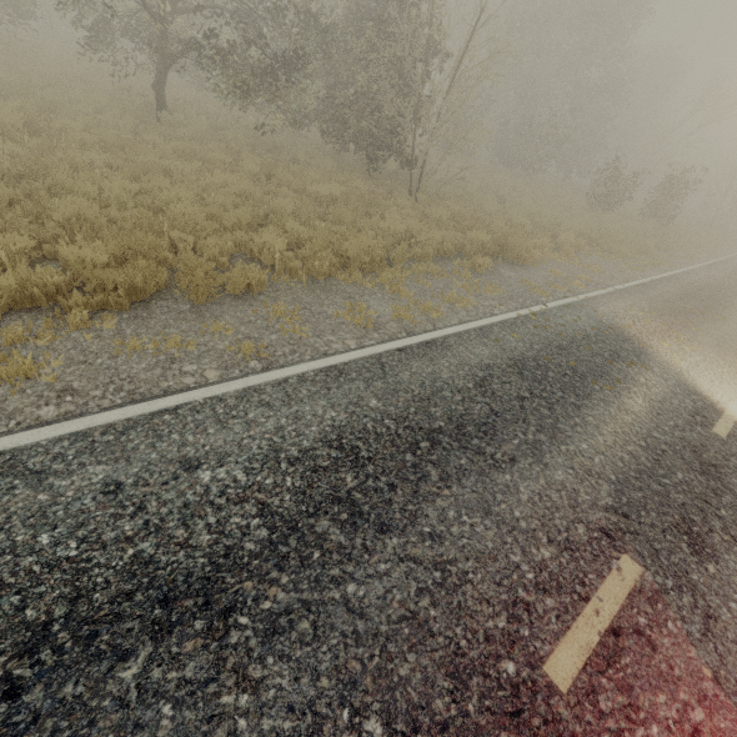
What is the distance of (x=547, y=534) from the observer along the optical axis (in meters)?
3.57

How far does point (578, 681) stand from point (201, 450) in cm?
328

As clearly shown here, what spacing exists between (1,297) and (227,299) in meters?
2.52

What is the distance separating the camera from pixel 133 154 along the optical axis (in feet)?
32.3

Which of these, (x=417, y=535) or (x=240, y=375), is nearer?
(x=417, y=535)

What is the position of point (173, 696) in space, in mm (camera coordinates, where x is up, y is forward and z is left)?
(-1741, 2178, 1037)

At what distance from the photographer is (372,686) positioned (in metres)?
2.40

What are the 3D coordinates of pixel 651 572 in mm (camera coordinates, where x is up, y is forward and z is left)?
(-1789, 3480, -2484)

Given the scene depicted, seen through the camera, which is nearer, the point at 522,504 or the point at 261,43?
the point at 522,504

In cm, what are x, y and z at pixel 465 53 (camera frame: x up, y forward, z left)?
(935, 1163, -288)

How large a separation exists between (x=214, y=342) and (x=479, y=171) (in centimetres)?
2357

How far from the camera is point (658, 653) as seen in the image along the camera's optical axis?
2.93 metres

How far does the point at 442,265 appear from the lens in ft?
31.3

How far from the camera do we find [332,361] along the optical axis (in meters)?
5.10

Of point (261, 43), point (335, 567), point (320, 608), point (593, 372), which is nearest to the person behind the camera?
point (320, 608)

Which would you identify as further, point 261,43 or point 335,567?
point 261,43

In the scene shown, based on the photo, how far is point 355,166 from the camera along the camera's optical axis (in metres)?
15.5

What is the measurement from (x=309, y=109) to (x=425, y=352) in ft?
39.2

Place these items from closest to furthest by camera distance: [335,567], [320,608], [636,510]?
[320,608]
[335,567]
[636,510]

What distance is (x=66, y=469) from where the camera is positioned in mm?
3139

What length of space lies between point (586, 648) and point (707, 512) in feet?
8.52

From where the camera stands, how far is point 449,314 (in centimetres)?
737

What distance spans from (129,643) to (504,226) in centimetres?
1372
